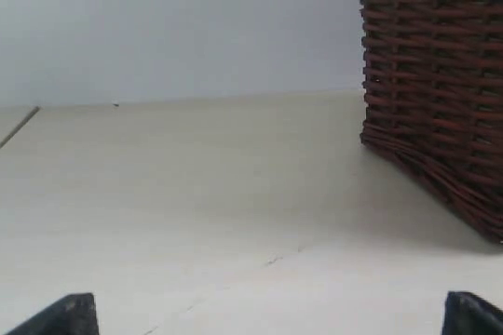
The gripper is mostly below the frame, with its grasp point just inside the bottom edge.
To face the wicker basket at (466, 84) head-on, the hand should translate 166 millimetres to the right and 29 millimetres up.
Measured along the approach axis, the fingertips are short of the wicker basket by 298 millimetres.
